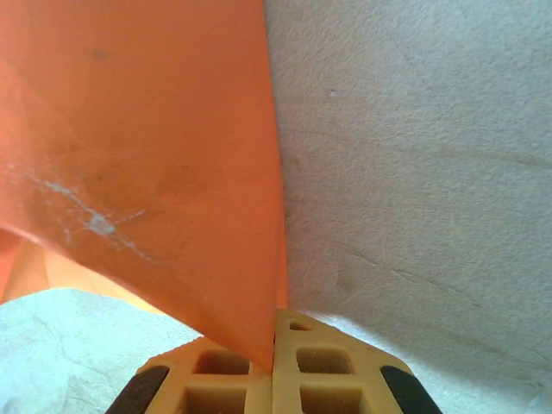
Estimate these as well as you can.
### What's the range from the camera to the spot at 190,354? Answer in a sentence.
The distance between the camera and the spot at 190,354 comes out to 6.9cm.

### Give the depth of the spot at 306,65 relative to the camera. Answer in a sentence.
As far as I can tell, the spot at 306,65 is 8.6cm from the camera.

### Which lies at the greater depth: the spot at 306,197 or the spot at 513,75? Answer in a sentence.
Comparing the spot at 306,197 with the spot at 513,75, the object at greater depth is the spot at 306,197.

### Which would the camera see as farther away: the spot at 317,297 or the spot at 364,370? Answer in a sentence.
Between the spot at 317,297 and the spot at 364,370, the more distant from the lens is the spot at 317,297.

